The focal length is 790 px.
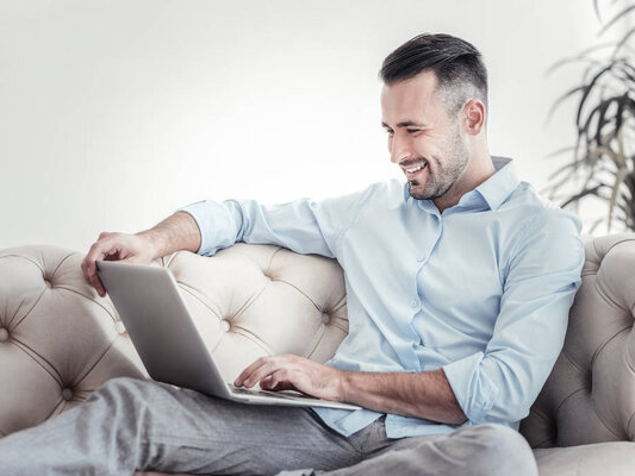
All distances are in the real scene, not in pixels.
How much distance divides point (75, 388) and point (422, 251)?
772mm

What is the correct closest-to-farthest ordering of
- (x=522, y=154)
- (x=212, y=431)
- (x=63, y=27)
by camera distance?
(x=212, y=431), (x=63, y=27), (x=522, y=154)

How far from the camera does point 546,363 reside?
4.84 ft

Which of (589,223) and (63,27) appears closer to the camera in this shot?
(63,27)

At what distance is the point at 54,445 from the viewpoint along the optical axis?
47.1 inches

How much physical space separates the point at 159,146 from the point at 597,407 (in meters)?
1.33

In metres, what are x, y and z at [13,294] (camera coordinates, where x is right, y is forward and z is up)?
(-0.59, 1.54, -0.11)

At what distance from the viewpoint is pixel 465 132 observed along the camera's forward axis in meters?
1.76

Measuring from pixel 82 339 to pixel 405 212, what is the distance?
76 cm

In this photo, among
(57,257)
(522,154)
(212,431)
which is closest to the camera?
(212,431)

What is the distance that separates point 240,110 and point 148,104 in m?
0.30

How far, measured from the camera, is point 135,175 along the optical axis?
2.16 m

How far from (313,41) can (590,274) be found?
124cm

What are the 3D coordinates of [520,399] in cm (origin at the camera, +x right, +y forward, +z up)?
(37, 146, -30)

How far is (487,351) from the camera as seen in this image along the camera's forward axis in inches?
59.0

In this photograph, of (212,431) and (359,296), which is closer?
(212,431)

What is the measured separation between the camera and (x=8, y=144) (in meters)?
1.97

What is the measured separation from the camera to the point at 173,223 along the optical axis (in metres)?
1.73

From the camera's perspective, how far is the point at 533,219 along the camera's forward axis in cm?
161

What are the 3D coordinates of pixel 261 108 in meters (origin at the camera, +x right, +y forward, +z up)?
(-0.17, 2.39, 0.39)

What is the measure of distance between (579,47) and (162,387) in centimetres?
232

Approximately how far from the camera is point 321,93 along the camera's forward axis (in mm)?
2502

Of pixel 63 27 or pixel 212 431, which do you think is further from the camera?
pixel 63 27
